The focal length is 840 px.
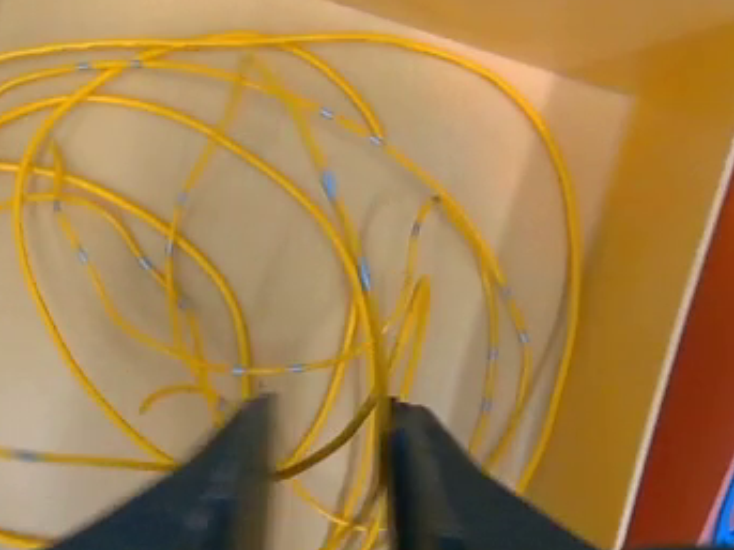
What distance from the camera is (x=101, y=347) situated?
0.651ft

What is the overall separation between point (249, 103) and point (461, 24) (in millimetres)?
55

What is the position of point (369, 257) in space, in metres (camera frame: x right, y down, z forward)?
(0.000, -0.004, 0.210)

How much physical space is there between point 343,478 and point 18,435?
0.256 feet

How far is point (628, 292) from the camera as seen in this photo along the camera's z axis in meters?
0.182

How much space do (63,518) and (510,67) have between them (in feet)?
0.515

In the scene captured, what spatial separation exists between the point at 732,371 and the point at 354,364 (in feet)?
0.281

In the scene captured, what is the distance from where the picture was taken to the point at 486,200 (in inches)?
8.48

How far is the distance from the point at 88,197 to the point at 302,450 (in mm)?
80

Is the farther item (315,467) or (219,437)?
(315,467)

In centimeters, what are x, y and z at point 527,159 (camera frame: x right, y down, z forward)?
(4.1, -2.9, 21.7)

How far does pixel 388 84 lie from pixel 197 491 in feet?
0.465

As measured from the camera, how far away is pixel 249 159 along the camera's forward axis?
0.207 metres

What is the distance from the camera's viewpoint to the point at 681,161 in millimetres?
178

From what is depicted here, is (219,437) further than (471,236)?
No

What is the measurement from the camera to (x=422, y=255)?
8.34 inches

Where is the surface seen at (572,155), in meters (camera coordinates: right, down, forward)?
(0.052, -0.030, 0.217)

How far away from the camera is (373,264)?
0.210 metres

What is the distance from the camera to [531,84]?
0.718ft

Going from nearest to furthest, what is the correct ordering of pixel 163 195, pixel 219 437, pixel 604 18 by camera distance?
pixel 219 437 → pixel 604 18 → pixel 163 195

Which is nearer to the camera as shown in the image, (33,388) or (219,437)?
(219,437)

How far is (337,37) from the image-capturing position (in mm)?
212

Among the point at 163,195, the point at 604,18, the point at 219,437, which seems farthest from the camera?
the point at 163,195
